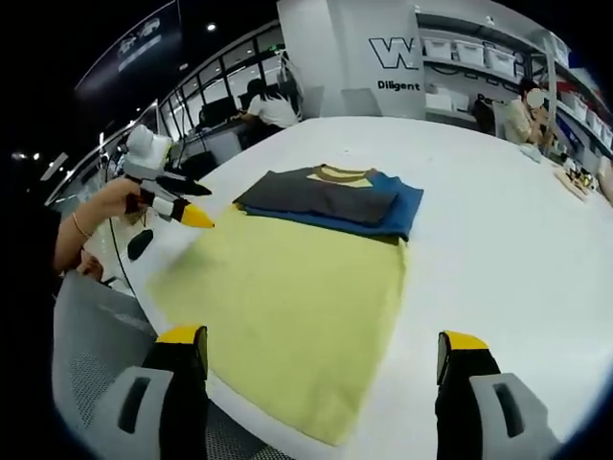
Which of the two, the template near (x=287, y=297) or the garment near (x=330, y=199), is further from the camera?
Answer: The garment is farther.
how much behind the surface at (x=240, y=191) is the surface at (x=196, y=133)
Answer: Just about 181.0 centimeters.
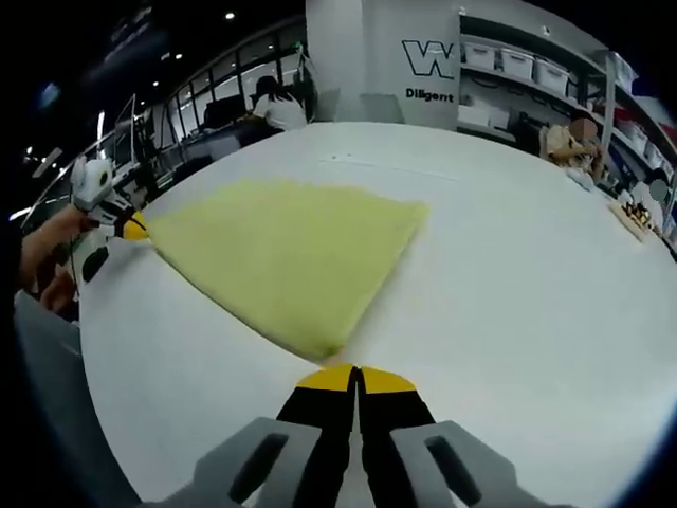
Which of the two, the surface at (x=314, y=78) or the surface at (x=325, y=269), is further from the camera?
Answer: The surface at (x=314, y=78) is farther.
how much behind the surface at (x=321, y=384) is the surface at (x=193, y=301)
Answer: Just about 9.1 centimeters.
